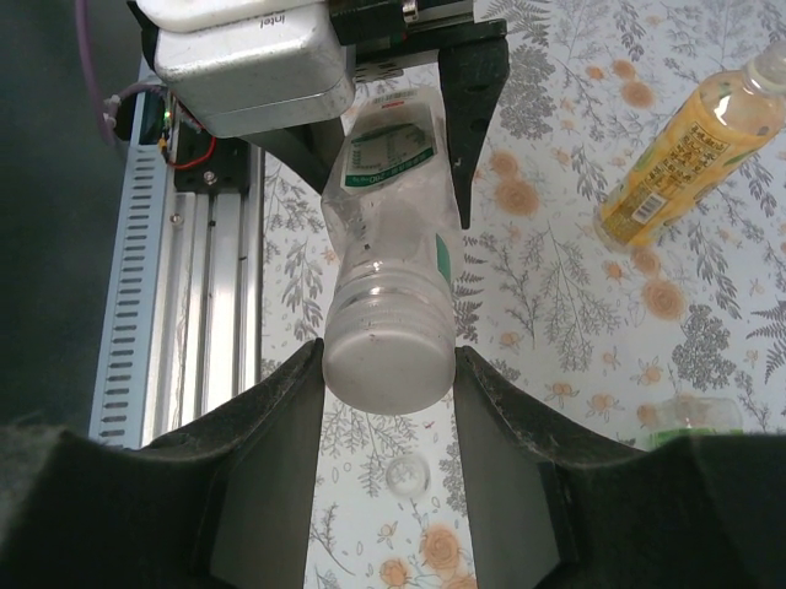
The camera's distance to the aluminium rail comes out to 42.5cm.
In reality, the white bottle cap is 3.6cm wide.
